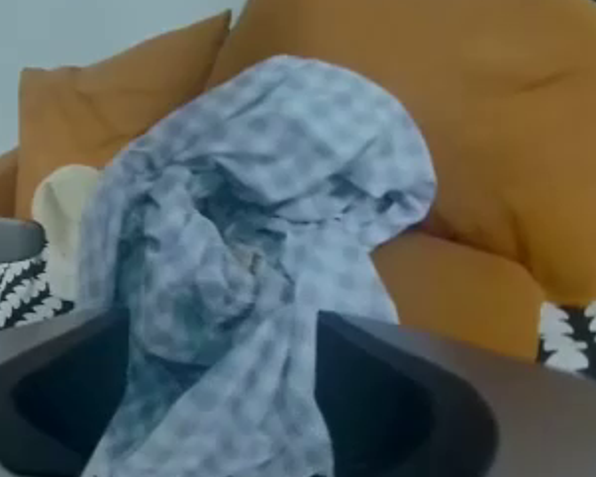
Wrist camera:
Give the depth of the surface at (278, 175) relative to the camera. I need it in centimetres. 20.4 cm.
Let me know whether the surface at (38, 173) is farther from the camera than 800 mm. No.
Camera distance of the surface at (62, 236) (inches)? 12.2 in.
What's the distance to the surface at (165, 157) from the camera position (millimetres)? 199 mm.
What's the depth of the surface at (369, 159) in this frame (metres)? 0.205 m.
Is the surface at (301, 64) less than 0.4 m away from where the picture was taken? Yes.
